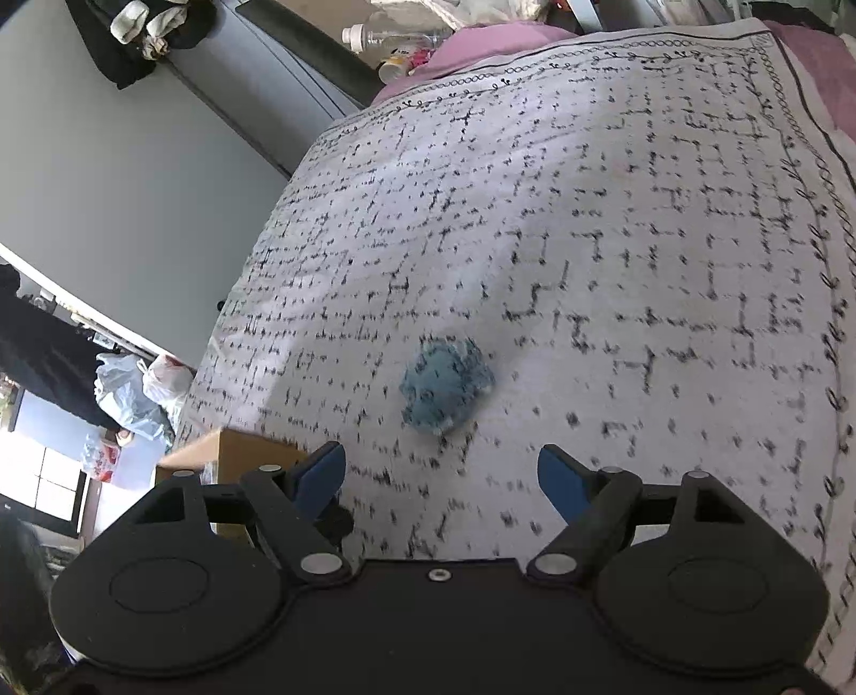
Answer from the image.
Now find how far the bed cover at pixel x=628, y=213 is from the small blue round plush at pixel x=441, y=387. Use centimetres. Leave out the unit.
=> 17.6
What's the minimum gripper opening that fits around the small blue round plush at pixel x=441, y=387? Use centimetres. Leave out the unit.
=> 6.7
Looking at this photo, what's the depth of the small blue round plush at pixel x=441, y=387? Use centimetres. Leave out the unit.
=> 24.9
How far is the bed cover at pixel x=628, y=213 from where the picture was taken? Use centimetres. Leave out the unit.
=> 24.4
